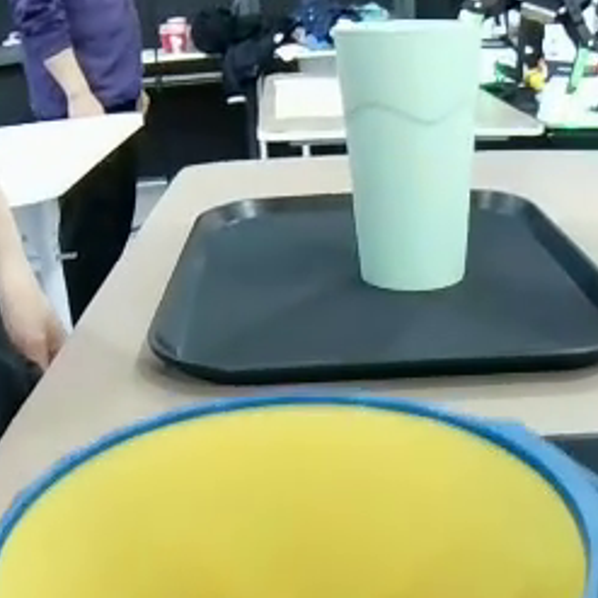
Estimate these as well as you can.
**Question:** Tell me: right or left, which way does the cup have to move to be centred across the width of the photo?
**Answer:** Left.

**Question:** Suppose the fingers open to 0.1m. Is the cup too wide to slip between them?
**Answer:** No.

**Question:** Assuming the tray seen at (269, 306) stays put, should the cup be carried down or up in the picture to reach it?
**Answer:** Down.

